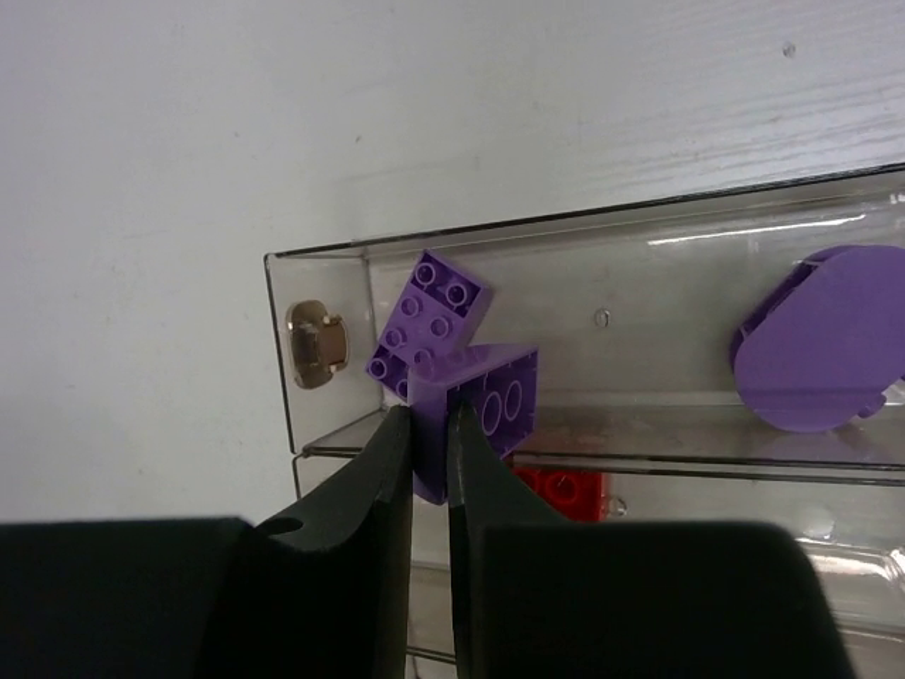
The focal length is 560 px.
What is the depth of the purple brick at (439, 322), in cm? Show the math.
True span ≈ 3.6 cm
Endpoints: (397, 301), (472, 339)
Span in pixels = sqrt((472 - 397)^2 + (339 - 301)^2) = 84 px
Depth = focal length * true span / span in pixels = 560 * 3.6 / 84 = 24.0 cm
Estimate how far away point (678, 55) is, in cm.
20.1
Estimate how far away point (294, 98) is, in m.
0.272
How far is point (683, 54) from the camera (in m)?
0.200
